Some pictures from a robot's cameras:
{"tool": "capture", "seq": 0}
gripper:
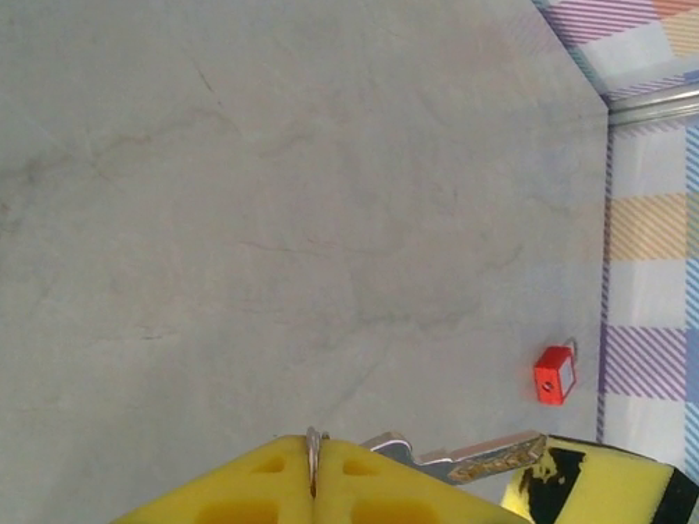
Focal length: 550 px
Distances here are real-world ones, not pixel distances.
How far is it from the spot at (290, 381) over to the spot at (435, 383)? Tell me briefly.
Around 14.0 cm, point to point.
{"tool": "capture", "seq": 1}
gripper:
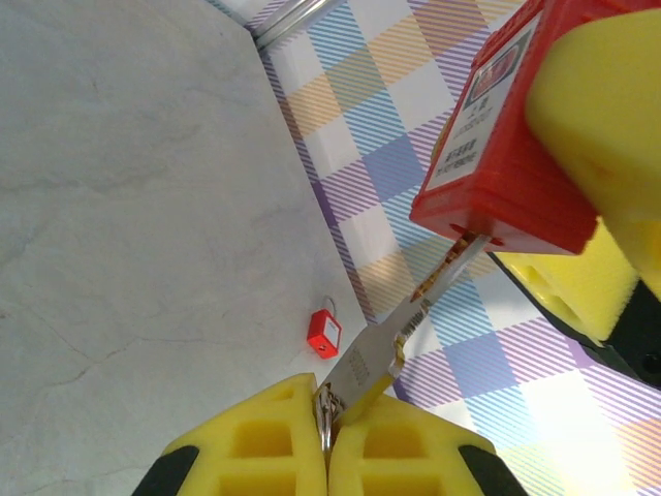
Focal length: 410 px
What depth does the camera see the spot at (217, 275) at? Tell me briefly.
38.3 cm or so.
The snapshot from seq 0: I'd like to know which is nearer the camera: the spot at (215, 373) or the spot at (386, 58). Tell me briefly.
The spot at (215, 373) is closest.
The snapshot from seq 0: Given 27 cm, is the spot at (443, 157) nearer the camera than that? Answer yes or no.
no
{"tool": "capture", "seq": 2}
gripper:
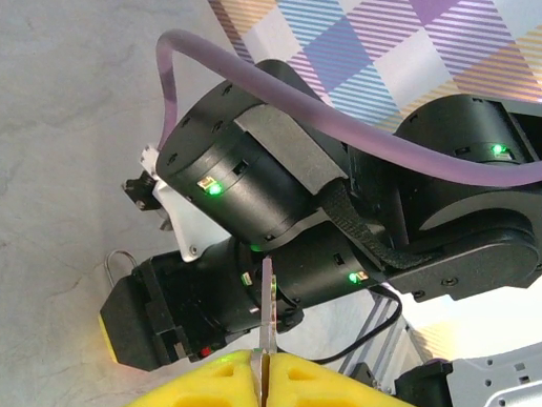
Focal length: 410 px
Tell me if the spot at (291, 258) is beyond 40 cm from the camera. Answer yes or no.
no
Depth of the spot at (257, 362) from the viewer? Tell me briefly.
It's roughly 8.1 cm from the lens.
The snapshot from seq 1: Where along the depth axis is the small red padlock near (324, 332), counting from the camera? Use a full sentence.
The camera is 47.1 cm from the small red padlock near (324, 332).
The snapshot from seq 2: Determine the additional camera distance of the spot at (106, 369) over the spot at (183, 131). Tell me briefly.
Just about 10.1 cm.
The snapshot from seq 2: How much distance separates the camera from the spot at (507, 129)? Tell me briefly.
It's 17.7 cm away.
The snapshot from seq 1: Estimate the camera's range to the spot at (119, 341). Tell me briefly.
The spot at (119, 341) sits about 27.2 cm away.
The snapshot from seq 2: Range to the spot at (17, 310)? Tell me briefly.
About 25.4 cm from the camera.
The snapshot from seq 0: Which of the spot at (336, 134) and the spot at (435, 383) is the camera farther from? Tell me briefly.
I think the spot at (435, 383).
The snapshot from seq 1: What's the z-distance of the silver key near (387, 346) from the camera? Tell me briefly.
Roughly 7.5 cm.
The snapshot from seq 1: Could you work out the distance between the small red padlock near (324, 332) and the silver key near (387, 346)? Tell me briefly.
It comes to 40.4 cm.
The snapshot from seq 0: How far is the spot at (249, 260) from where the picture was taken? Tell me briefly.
I'd say 25.9 cm.
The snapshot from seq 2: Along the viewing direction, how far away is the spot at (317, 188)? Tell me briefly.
That's 16.8 cm.
